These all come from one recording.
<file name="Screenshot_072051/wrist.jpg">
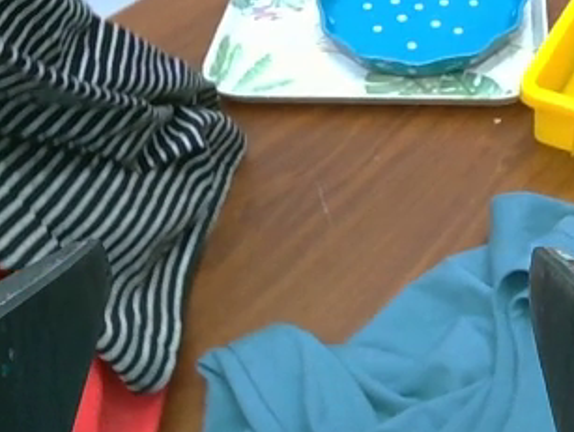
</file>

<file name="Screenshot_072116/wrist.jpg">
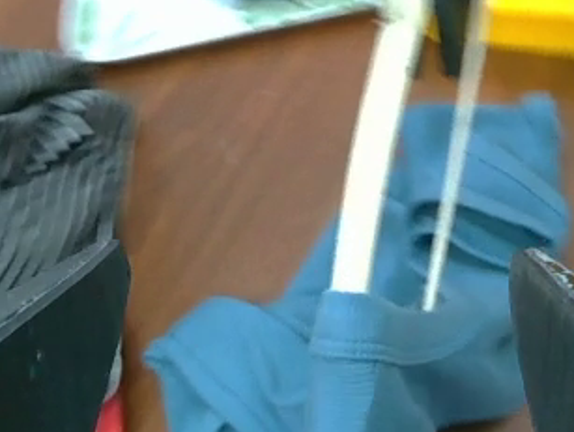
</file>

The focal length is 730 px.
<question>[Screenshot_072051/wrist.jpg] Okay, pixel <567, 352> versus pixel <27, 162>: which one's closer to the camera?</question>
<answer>Pixel <567, 352> is nearer.</answer>
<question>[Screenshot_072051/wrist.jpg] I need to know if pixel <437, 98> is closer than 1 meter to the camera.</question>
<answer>Yes.</answer>
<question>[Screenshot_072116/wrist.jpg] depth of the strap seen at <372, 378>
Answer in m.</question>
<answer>Its depth is about 0.217 meters.</answer>
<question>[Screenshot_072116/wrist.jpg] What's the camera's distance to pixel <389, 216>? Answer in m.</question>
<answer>It's about 0.468 meters away.</answer>
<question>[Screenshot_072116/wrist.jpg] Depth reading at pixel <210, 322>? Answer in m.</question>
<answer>Somewhere near 0.457 meters.</answer>
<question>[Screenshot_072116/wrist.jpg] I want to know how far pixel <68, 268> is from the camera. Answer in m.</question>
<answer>0.130 meters.</answer>
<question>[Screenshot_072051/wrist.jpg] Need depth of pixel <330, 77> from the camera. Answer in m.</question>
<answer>About 0.643 meters.</answer>
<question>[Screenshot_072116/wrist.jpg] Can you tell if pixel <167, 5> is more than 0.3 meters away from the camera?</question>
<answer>Yes.</answer>
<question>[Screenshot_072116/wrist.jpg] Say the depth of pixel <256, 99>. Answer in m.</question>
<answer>Somewhere near 0.563 meters.</answer>
